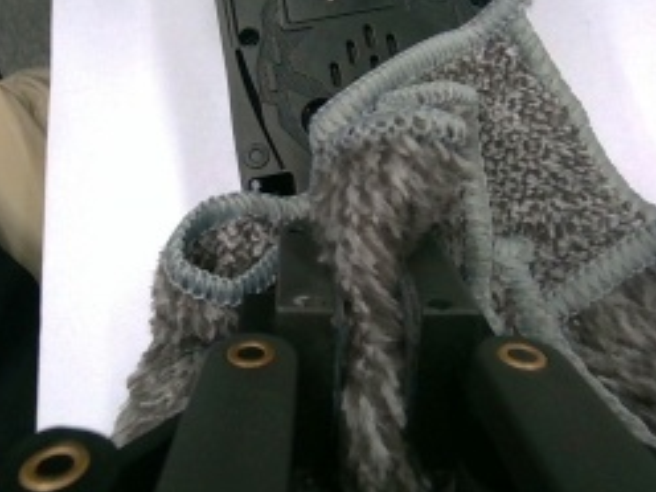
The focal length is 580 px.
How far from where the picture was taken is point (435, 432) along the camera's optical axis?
3.04 inches

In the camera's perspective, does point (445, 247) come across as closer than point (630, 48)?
Yes

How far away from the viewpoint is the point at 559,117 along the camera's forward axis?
0.106 meters

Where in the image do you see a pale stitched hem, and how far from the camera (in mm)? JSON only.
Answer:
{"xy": [474, 220], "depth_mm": 95}

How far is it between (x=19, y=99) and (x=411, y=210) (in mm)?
266

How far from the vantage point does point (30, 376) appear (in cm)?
21.6

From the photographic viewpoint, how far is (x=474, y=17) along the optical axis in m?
0.107

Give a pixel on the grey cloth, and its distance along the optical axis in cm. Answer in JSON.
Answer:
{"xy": [530, 205], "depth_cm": 10.4}

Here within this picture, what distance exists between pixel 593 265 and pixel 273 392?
0.065 m

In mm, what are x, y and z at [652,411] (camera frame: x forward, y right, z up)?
(94, 51, -26)

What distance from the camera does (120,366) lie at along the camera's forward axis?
0.435 ft

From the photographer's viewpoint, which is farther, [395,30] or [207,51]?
[207,51]

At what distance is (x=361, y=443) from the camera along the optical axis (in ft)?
0.244

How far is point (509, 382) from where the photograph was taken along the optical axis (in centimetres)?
6.5

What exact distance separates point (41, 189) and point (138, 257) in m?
0.145

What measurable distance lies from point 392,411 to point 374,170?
0.110 feet

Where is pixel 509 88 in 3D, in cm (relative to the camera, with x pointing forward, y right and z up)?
(10.6, 3.3, 2.9)

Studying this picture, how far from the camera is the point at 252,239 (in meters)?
0.093

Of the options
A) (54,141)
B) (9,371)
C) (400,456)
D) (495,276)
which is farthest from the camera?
(9,371)
